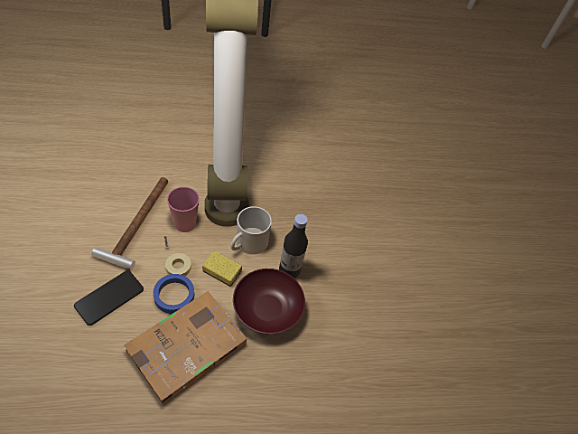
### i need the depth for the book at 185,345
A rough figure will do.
4 feet

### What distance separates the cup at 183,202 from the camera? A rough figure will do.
5 feet

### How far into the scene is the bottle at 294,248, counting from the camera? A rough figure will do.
4 feet

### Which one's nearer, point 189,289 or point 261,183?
point 189,289

